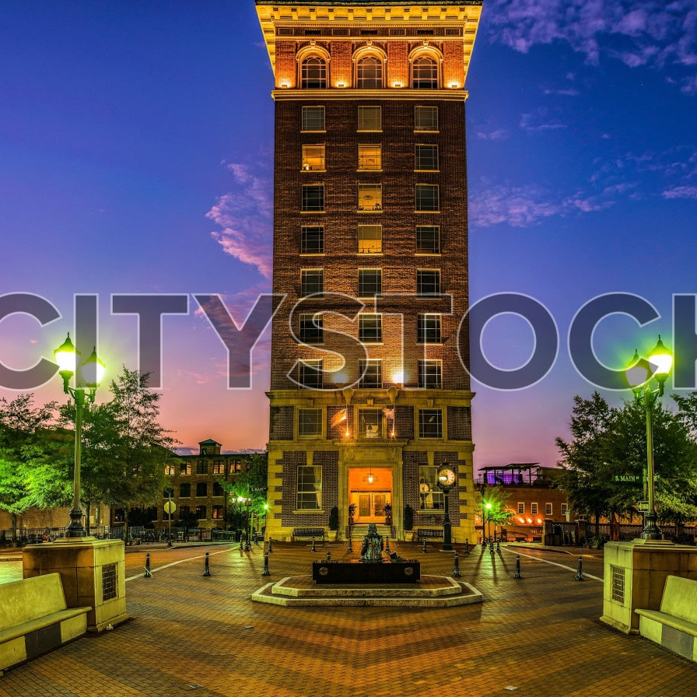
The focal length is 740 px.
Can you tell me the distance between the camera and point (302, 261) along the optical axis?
1827 inches

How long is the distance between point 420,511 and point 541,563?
11.4 m

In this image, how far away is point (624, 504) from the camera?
44.0 meters

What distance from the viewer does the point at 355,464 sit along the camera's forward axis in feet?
143

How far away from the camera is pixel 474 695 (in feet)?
35.3

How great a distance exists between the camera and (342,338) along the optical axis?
45.3 metres

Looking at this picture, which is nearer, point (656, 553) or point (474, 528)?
point (656, 553)

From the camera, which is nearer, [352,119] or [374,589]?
[374,589]

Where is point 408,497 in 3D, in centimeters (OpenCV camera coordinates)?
(354, 873, 4321)

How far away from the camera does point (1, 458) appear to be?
149 feet

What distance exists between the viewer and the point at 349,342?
148 ft

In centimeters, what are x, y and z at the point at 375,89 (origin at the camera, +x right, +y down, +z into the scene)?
(172, -1656, 4694)

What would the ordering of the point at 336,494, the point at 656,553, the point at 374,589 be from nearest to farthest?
the point at 656,553 < the point at 374,589 < the point at 336,494

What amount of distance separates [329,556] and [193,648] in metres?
9.75

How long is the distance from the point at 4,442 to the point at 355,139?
29870 mm

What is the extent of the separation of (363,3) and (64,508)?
54.9 meters

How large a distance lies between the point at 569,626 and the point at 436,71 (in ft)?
130

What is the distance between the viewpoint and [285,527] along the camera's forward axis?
43629 millimetres

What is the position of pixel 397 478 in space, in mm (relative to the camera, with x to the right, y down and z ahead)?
(2911, 7612, 43336)

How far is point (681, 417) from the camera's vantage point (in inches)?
1787

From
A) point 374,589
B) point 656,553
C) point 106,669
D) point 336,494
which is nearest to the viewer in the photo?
point 106,669

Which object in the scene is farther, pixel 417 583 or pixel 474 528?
pixel 474 528

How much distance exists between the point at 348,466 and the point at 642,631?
29.7m
